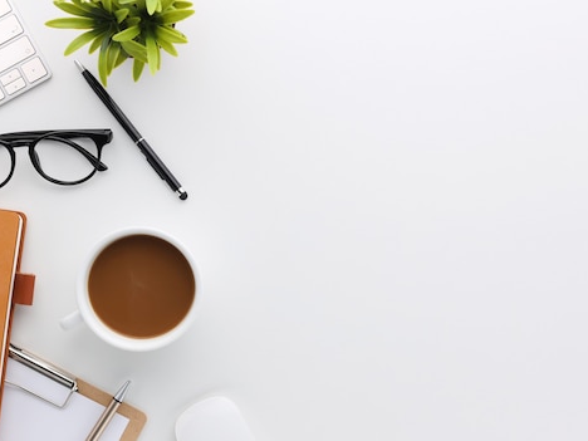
Given 20 inches, is the black pen at 133,133 nearer the camera than that? Write 1 for yes and 0 for no.

0

How far does the camera sit from the white coffee mug at 101,326? Tell me briefly.

The depth is 31.2 inches.

What's the distance to the keyboard key at 9,55 from the camera position? Tell me briefly.

The camera is 31.8 inches from the keyboard key at 9,55.

depth of the eyeglasses lens at 67,157
Tell me briefly.

Somewhere near 32.5 inches.

